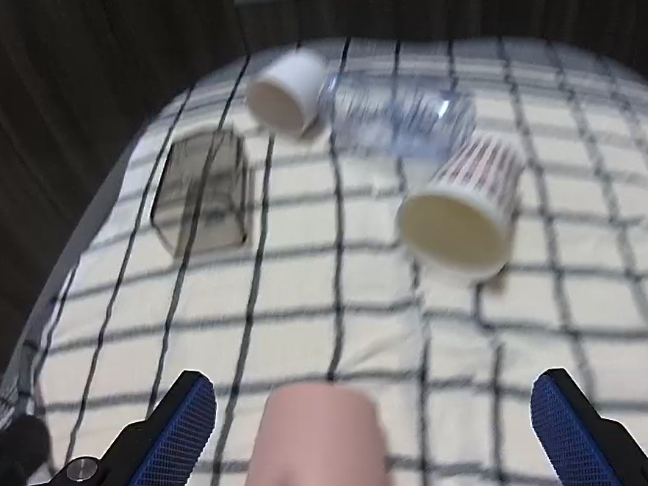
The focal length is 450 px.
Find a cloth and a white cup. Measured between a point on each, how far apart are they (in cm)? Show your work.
Cloth: pixel (629, 283), depth ~ 28.5 cm
White cup: pixel (458, 224), depth ~ 27.3 cm
Gap in the image plane ~ 13.6 cm
Depth gap = 28.5 - 27.3 = 1.2 cm
Straight-line distance = sqrt(gap in the image plane**2 + depth gap**2) = sqrt(13.6**2 + 1.2**2) = 13.7 cm
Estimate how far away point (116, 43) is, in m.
1.008
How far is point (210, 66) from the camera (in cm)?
106.5
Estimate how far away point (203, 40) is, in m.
1.002
